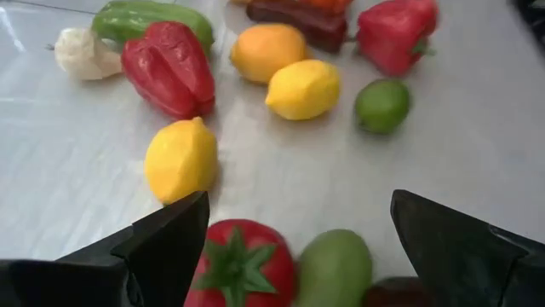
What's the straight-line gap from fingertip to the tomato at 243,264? 57 mm
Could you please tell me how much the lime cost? I'm sorry, but the lime's price can't be told from this photo.
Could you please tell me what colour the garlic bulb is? Creamy white
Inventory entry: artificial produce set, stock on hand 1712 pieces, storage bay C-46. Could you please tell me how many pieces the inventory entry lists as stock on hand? 1712 pieces
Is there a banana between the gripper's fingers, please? No, there isn't.
